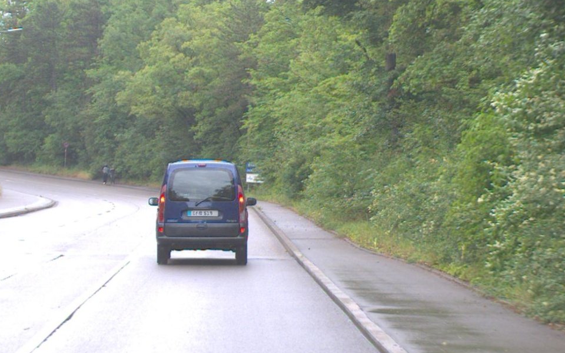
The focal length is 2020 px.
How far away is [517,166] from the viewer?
84.2 ft

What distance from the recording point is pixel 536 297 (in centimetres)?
2196

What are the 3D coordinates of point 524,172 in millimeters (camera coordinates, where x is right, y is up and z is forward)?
(3068, 51, 25591)

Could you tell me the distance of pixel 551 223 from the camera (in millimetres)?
21388

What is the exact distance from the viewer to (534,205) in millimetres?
24285

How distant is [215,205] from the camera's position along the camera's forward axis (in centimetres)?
3443

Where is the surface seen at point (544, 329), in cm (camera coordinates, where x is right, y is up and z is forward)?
(244, -142, 1882)

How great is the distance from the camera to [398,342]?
17.2 meters

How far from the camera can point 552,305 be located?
2059 cm

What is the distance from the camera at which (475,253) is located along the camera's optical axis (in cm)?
3140

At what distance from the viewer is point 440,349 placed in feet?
54.1

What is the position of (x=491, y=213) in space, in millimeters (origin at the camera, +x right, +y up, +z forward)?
(2733, -476, 26455)
